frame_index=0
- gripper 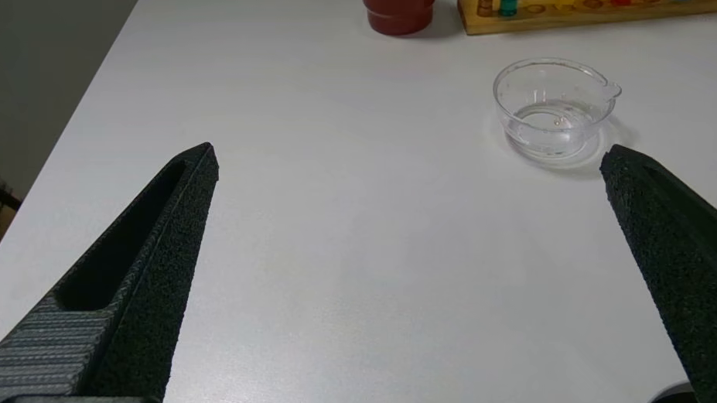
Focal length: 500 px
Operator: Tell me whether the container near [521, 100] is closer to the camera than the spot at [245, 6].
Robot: Yep.
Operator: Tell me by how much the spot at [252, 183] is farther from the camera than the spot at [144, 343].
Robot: 308 millimeters.
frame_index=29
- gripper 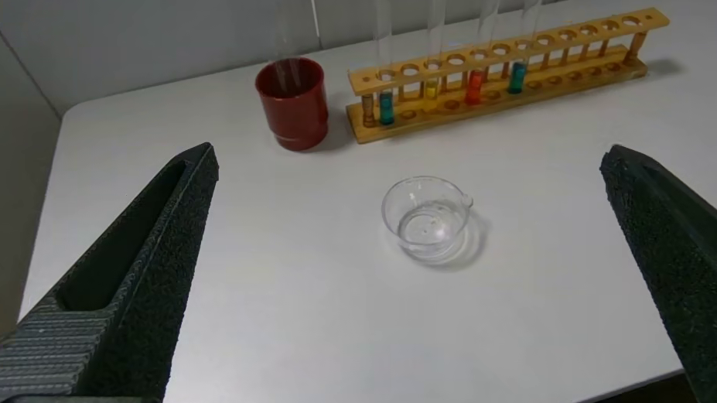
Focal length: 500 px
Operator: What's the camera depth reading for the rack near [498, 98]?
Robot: 637 millimeters.
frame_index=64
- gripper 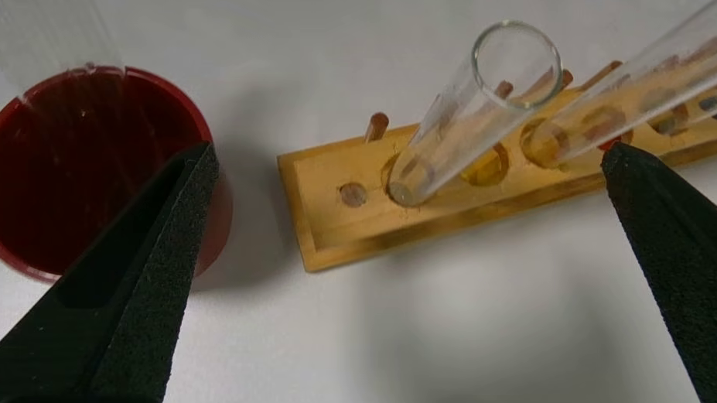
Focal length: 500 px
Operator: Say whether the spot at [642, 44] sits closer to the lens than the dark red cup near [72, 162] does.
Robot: Nope.
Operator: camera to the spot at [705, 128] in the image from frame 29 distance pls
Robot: 586 millimeters.
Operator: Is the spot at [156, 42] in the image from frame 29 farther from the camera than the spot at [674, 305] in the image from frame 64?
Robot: Yep.
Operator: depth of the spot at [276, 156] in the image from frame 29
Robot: 621 millimeters.
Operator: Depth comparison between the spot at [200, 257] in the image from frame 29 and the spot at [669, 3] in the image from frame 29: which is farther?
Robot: The spot at [669, 3] in the image from frame 29.
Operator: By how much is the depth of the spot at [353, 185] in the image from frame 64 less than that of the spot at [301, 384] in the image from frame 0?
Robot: 100 millimeters.
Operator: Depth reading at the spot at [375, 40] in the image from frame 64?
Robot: 303 millimeters.
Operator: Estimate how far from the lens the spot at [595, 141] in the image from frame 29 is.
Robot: 589 millimeters.
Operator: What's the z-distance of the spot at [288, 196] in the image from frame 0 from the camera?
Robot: 381 millimeters.
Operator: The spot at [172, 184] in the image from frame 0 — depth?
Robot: 106 millimeters.
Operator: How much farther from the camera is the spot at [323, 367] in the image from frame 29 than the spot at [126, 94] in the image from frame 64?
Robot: 262 millimeters.
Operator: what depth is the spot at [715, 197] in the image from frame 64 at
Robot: 301 millimeters.
